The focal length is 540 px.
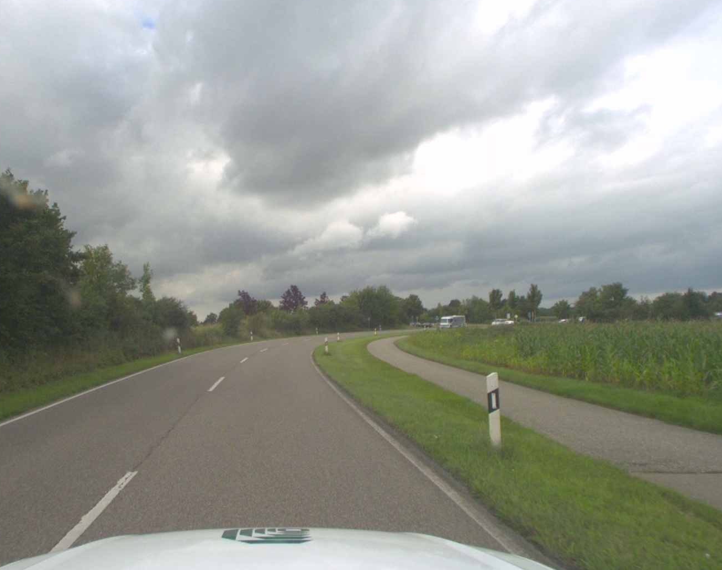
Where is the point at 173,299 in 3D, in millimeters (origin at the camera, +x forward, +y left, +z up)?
(38970, 14523, -1070)

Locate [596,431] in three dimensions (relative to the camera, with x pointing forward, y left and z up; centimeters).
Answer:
(986, -382, -249)

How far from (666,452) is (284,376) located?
455 inches

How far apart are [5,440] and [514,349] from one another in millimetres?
20251

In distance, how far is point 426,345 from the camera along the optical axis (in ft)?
125

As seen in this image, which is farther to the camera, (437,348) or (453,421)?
(437,348)

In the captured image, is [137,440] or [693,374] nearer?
[137,440]

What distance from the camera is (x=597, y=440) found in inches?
358

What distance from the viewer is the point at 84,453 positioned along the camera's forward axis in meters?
6.14

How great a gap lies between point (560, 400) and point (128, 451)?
10771mm

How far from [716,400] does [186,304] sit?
32.8 m

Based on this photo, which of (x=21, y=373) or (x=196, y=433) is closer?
(x=196, y=433)

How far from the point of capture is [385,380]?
17042mm

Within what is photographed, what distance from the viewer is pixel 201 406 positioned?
10466 mm

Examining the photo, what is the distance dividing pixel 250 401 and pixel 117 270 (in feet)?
75.0

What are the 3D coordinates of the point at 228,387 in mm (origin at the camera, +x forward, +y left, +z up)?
(14302, 3743, -2802)

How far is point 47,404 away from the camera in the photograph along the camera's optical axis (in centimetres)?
1062

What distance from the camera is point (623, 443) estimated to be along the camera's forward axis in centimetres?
892

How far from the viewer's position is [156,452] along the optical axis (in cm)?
636

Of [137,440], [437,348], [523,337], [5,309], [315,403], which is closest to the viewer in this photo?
[137,440]

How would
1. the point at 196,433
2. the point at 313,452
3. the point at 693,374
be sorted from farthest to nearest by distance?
1. the point at 693,374
2. the point at 196,433
3. the point at 313,452

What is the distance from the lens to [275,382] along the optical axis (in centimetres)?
1581

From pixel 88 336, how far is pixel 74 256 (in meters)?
4.43
